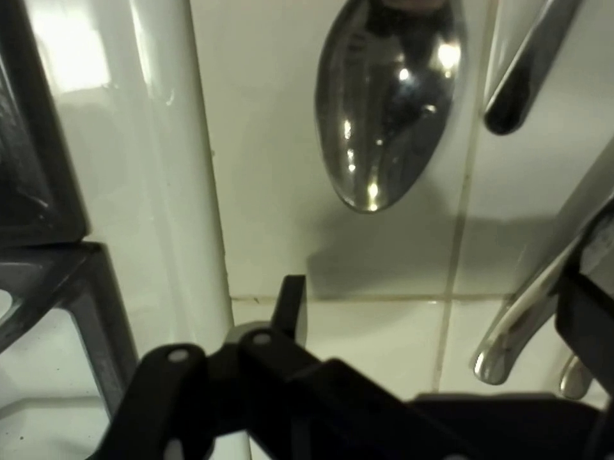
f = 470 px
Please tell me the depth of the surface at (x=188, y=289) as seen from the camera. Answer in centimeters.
17.6 cm
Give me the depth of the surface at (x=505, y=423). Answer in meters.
0.085 m
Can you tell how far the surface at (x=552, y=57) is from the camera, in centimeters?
12.3 cm
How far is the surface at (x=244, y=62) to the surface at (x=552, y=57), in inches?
3.3 in
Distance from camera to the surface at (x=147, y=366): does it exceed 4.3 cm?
Yes
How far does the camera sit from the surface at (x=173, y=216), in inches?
6.3 in
